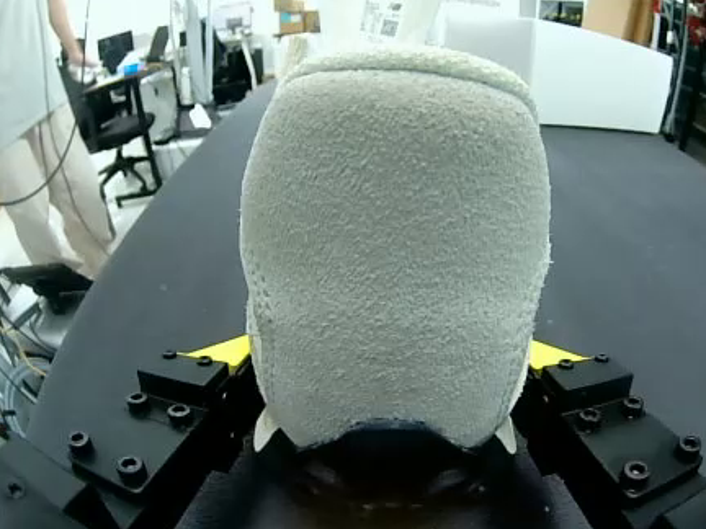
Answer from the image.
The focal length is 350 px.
> Work out how far the spot at x=272, y=451 is from the camera's viewpoint. Give it in cm. No need to be exact.
8
> Work out how far the spot at x=631, y=244 is from the camera's viewpoint. Give it in cm. No need to be exact.
18
> Work out how far the spot at x=160, y=82 is from the camera's viewpoint. Give it in cm. No need to be exact.
198
> Work out how far the spot at x=242, y=53 is from the camera's viewpoint. Give it in cm. No need to be exact.
354
> Work out how far the spot at x=250, y=193 is from the camera's viewpoint. Give it in cm. No need to be exact.
6
> Work out how far the spot at x=126, y=102 is from the camera's viewpoint. Give it in cm. No need to be exact.
180
